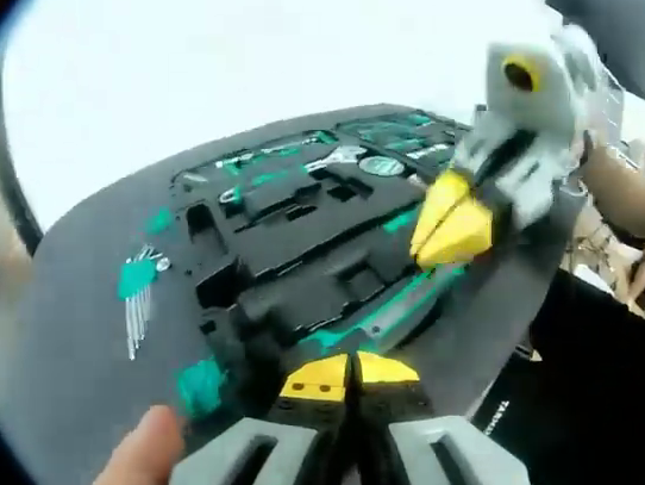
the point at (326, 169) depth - 29.5 centimetres
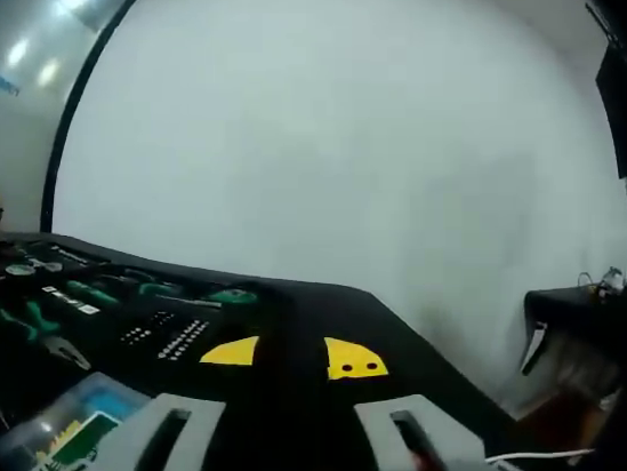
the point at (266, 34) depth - 58.1 centimetres
